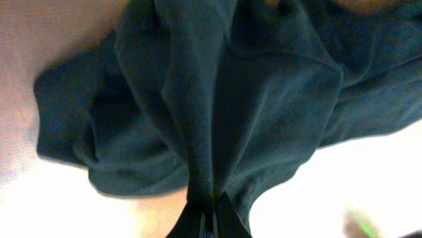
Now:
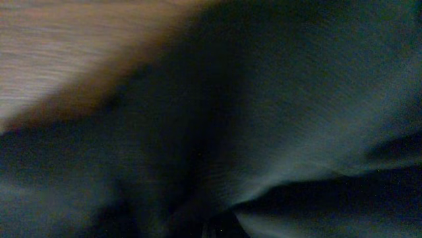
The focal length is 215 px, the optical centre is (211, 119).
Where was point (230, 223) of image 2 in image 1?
on the gripper
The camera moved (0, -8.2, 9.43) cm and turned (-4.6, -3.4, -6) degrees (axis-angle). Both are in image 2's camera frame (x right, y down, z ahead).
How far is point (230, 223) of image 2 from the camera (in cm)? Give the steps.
Match in image 1: it moves with the camera, so can't triangulate
Estimated depth ≈ 6.1 cm
